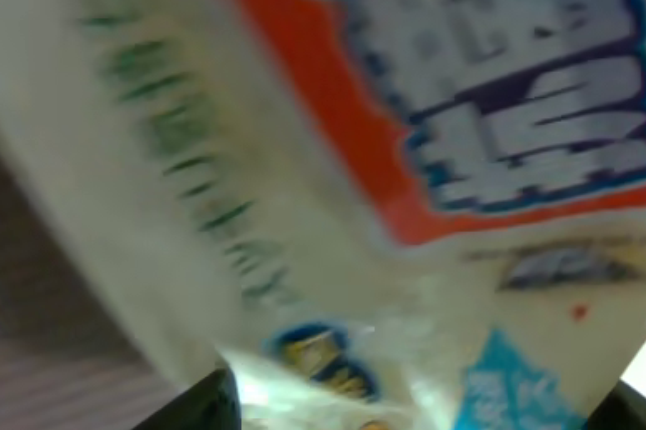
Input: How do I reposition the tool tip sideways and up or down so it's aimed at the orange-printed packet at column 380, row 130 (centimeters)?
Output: 0.2 cm left and 5.5 cm up.
